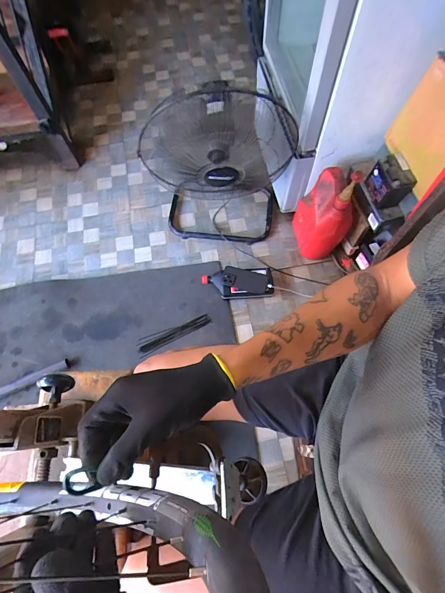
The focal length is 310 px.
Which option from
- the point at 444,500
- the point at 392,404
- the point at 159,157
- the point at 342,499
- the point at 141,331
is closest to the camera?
the point at 444,500

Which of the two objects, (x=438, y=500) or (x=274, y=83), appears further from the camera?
(x=274, y=83)

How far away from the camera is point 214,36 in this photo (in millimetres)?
1577

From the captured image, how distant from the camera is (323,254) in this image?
1.159 meters

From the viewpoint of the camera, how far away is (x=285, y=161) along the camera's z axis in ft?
3.548

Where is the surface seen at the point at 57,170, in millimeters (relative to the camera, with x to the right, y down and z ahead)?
(-732, -553, 1409)

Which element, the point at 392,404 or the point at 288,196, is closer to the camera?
the point at 392,404

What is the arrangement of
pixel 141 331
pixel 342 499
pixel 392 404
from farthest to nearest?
pixel 141 331 → pixel 342 499 → pixel 392 404

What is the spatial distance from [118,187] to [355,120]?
96.1cm

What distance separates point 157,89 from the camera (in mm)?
1527

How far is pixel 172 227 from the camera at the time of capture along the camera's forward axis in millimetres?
1285

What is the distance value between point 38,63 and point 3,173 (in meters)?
0.447

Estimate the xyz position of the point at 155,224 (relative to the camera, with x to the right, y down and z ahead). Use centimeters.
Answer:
(-27.8, -29.4, 130.0)

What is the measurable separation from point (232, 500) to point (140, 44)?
6.721 ft

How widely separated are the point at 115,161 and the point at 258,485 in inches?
56.53

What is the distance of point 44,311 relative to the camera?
3.626 ft

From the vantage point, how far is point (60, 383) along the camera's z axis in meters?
0.500

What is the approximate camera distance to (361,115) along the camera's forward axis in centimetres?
101.6

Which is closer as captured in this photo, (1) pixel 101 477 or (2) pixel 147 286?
(1) pixel 101 477

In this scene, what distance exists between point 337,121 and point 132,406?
101.1cm

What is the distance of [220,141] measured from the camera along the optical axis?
930 mm

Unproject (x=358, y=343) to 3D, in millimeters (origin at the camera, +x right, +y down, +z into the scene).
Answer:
(163, 58, 366)

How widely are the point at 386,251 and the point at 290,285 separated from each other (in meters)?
0.362
